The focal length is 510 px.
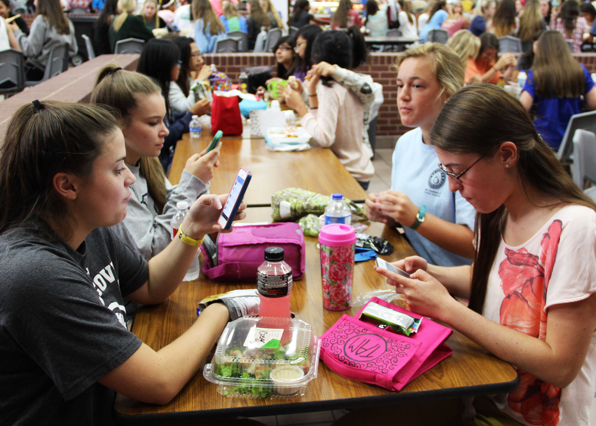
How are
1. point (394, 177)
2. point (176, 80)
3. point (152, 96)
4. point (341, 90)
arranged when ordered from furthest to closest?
point (176, 80), point (341, 90), point (394, 177), point (152, 96)

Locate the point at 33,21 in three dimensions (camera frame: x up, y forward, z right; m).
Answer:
(2.45, 6.44, -3.38)

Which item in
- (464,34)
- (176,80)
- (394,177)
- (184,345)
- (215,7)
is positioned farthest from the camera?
(215,7)

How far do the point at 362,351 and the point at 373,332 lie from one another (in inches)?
3.4

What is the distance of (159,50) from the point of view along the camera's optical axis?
3.62 m

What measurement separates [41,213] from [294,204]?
112 centimetres

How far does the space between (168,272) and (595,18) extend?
8965mm

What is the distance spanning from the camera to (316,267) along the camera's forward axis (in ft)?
5.97

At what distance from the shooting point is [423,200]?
211 centimetres

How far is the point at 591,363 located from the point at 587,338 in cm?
17

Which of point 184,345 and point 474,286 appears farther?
point 474,286

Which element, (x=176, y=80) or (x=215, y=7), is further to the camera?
(x=215, y=7)

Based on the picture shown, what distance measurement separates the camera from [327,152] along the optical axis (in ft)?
10.7

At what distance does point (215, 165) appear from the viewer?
212cm

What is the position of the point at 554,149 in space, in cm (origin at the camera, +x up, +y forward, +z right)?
(54, 433, 217)

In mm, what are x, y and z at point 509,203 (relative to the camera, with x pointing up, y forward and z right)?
(25, 1429, 590)

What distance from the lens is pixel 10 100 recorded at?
2.80 meters

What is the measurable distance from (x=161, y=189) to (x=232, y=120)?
5.32 ft

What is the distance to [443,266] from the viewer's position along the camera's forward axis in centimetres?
200

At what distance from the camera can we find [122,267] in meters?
1.50

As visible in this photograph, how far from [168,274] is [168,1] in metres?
12.2

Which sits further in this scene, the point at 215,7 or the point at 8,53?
the point at 215,7

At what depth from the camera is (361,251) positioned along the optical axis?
1927mm
